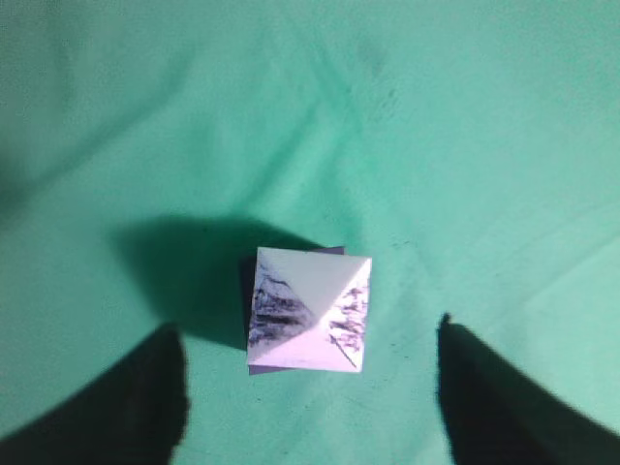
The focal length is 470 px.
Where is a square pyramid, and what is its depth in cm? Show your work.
Pixel: (311, 294)
Endpoints: (303, 368), (314, 252)
Size in pixels = sqrt((314 - 303)**2 + (368 - 252)**2) = 117 px
True size ~ 6.1 cm
Distance = focal length * true size / size in pixels = 470 * 6.1 / 117 = 24.5 cm
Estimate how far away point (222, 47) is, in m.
0.36
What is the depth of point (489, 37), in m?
0.38
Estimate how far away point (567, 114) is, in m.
0.38
